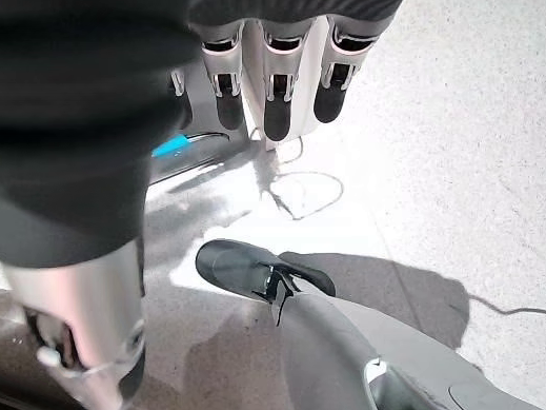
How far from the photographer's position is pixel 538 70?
0.536 metres

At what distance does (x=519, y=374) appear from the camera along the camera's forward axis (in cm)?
49.7

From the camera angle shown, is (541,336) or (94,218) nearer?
(94,218)

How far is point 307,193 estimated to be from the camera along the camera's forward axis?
1.673 ft

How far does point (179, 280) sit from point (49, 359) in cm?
41.8

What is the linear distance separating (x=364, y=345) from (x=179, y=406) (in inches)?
15.76

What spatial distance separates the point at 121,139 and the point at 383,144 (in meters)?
0.503

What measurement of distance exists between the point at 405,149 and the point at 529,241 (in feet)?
0.709

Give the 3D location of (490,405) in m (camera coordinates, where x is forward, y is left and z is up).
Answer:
(0.135, -0.082, -0.076)

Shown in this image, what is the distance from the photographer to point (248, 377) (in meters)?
0.470

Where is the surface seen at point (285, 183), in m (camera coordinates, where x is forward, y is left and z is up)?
(0.511, -0.018, 0.032)

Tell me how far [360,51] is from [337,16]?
1.53 inches

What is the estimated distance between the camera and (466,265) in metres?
0.508

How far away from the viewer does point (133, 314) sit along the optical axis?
3.40 inches

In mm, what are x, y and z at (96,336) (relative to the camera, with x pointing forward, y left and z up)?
(79, 44, -33)

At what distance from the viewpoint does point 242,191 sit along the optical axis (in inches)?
19.99

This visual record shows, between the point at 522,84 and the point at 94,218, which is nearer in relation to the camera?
the point at 94,218

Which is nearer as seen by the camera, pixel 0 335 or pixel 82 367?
pixel 82 367

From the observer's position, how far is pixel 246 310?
480 millimetres

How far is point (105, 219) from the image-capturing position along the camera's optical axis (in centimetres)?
6.6

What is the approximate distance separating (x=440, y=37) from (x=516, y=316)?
416 mm
